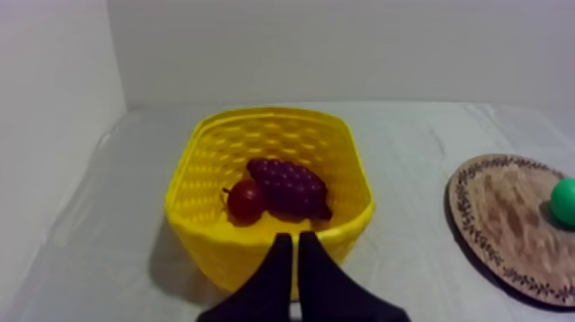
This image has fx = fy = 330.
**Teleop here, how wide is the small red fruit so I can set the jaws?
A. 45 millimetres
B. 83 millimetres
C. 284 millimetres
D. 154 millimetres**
A. 45 millimetres

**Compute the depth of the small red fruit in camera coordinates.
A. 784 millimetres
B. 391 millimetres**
B. 391 millimetres

